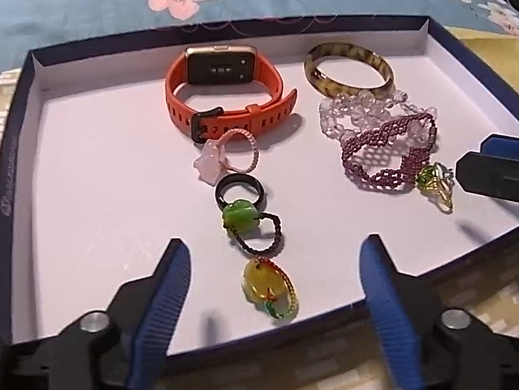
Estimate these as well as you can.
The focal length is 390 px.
The span of the orange watch from edge to edge is 6.8 cm.
